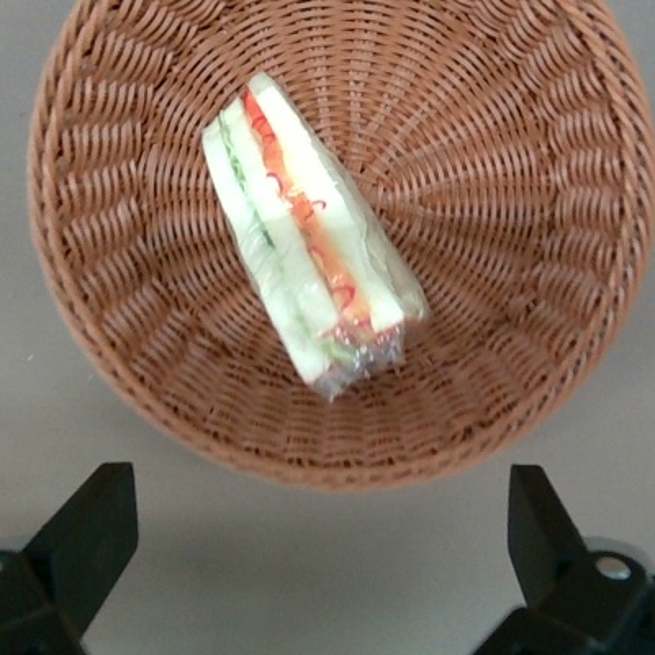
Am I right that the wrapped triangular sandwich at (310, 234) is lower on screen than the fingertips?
No.
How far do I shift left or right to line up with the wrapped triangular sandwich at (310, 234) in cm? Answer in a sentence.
The lateral move that lines the hand up with the wrapped triangular sandwich at (310, 234) is 1.3 cm to the left.
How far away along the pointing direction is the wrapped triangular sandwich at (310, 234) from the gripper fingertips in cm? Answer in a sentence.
The fingertips would draw even with the wrapped triangular sandwich at (310, 234) after a forward move of 10.1 cm.
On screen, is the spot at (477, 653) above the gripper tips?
No.
